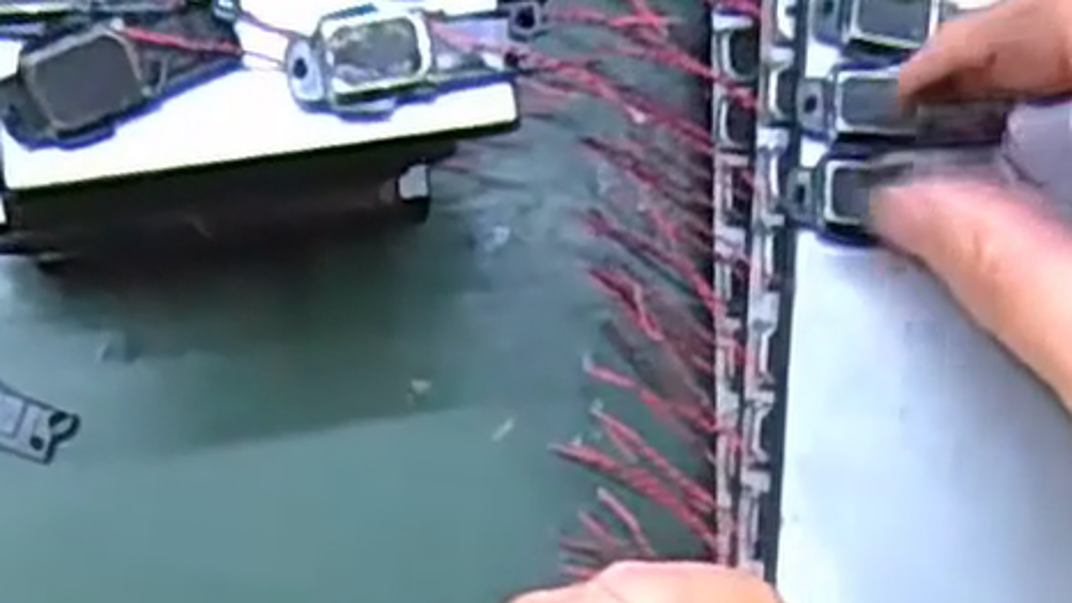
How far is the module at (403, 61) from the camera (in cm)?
25.6
